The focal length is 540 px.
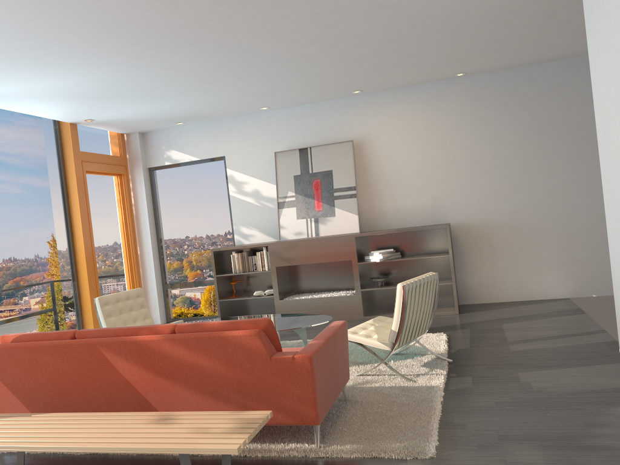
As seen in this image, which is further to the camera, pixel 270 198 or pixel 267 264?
pixel 270 198

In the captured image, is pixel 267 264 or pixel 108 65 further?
pixel 267 264

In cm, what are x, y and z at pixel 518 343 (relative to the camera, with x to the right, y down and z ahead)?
(202, 112, 520)

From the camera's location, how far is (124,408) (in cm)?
355

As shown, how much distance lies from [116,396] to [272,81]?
4.24m

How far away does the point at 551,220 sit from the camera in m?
7.18

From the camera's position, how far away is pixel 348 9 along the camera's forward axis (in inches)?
179

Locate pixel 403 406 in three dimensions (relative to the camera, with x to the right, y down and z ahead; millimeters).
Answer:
(661, 1263, 3792)

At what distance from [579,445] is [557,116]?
522 cm

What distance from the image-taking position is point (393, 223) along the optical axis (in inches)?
305

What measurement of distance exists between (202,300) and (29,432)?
5560mm

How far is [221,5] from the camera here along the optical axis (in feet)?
13.6

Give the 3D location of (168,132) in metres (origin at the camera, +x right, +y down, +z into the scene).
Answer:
(-2.29, -1.54, 8.69)

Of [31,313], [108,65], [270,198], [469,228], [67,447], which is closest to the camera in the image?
[67,447]

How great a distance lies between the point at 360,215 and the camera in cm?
788

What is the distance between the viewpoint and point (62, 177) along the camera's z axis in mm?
7506

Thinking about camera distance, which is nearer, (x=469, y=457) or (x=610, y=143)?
(x=469, y=457)

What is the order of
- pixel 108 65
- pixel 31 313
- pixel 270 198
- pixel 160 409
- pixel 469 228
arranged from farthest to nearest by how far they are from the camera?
1. pixel 270 198
2. pixel 469 228
3. pixel 31 313
4. pixel 108 65
5. pixel 160 409

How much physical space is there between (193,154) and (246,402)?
19.5 feet

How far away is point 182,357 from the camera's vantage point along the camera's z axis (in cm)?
333

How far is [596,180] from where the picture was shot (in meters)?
7.00

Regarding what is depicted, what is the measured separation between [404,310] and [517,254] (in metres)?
3.68

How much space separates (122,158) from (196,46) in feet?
13.4
